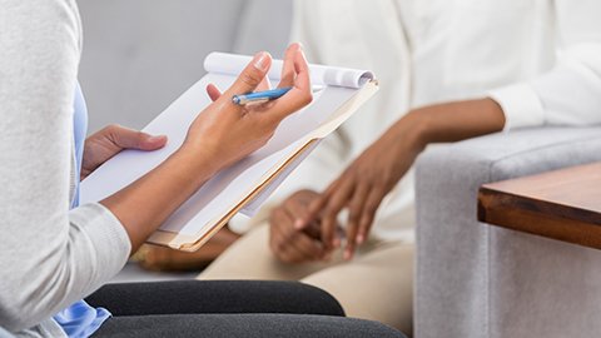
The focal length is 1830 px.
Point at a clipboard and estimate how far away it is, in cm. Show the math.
Location: (251, 168)
Endpoints: (83, 200), (376, 80)
Span in pixels = sqrt((376 - 83)**2 + (200 - 80)**2) = 317 px
Real span ~ 33.5 cm
Distance = focal length * real span / span in pixels = 1830 * 33.5 / 317 = 193.4 cm
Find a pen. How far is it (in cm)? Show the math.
Location: (263, 95)
Endpoints: (232, 100), (321, 88)
Span in pixels = sqrt((321 - 232)**2 + (100 - 88)**2) = 90 px
Real span ~ 9.3 cm
Distance = focal length * real span / span in pixels = 1830 * 9.3 / 90 = 189.1 cm
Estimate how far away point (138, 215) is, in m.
1.809
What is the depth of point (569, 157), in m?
2.510
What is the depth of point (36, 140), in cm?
165.8
